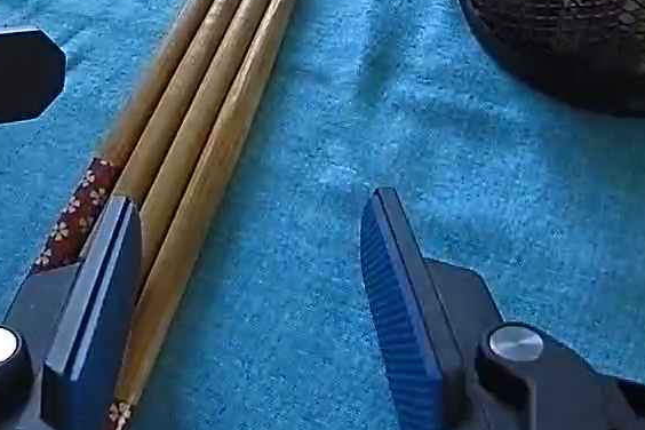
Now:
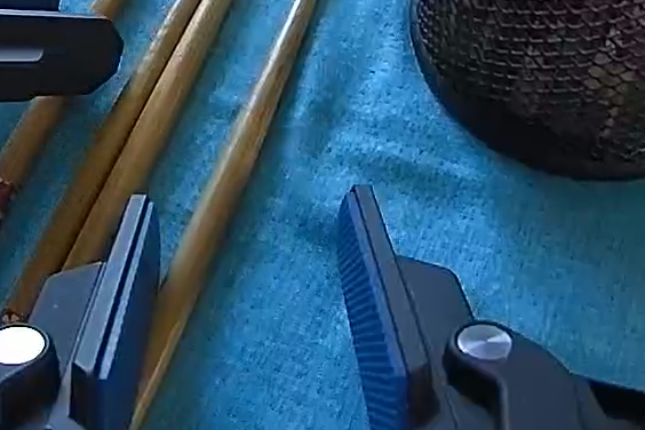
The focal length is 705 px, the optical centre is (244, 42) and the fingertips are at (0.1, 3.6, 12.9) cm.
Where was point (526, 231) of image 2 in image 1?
[574, 166]
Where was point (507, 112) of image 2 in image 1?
[550, 56]
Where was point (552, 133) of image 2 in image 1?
[594, 72]
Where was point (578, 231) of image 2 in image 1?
[622, 164]
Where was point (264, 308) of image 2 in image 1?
[301, 268]
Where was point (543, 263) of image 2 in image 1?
[592, 195]
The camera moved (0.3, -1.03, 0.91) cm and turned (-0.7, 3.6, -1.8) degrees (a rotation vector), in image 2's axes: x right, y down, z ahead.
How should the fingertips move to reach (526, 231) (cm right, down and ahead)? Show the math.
Match in image 1: (574, 166)
Lens distortion: noticeable, but triangulation still works here
Corrected for the turn = (574, 166) rotated by (0.7, -3.6, 1.8) degrees = (517, 163)
Disparity in y = 163 - 231 = -68 px
Pixels from centre = 163 - 42 = 121 px
Depth = (focal length · move down - pixels from centre · move ahead) / disparity = (705 · (-1.03) - 121 · 0.91) / (-68) = (-726.15 - 110.11) / (-68) = -836.26 / (-68) = 12.3 cm
Right of the camera ≈ 5.4 cm
Down from the camera ≈ 3.6 cm
From the fingertips = (right, down, depth) - fingertips = (5.4, 3.6, 12.3) - (0.1, 3.6, 12.9) = (5.3, 0.0, -0.6) cm
Would closing now pinch that exact spot? no
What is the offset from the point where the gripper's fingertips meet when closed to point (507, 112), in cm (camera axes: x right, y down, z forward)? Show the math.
Match in image 1: (550, 56)
Lens distortion: noticeable, but triangulation still works here
Corrected for the turn = (550, 56) rotated by (0.7, -3.6, 1.8) degrees = (498, 56)
Disparity in y = 56 - 112 = -56 px
Pixels from centre = 56 - 42 = 14 px
Depth = (focal length · move down - pixels from centre · move ahead) / disparity = (705 · (-1.03) - 14 · 0.91) / (-56) = (-726.15 - 12.74) / (-56) = -738.89 / (-56) = 13.2 cm
Right of the camera ≈ 5.2 cm
Down from the camera ≈ 1.4 cm
From the fingertips = (right, down, depth) - fingertips = (5.2, 1.4, 13.2) - (0.1, 3.6, 12.9) = (5.1, -2.2, 0.3) cm
Would closing now pinch that exact spot? no
